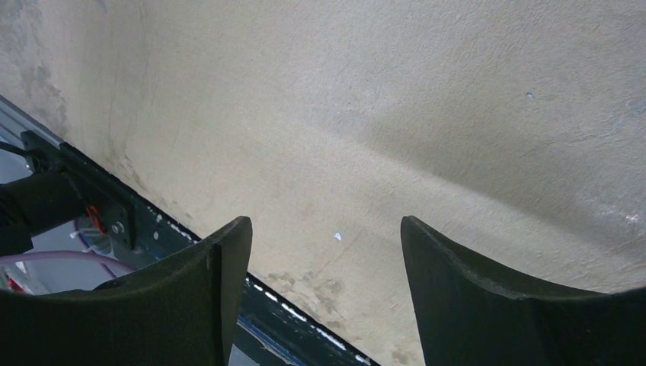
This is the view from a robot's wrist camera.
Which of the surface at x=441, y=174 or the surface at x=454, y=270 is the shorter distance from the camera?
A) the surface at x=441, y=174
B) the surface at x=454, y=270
B
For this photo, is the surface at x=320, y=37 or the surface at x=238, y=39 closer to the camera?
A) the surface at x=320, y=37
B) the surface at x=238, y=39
A
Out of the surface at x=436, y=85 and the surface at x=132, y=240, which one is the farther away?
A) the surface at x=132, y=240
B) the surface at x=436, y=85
A
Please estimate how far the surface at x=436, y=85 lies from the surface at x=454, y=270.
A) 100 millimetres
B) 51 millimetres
A
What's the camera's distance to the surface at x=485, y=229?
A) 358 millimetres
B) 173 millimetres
B
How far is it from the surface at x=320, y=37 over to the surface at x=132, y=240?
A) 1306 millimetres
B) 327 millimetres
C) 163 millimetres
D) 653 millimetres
B
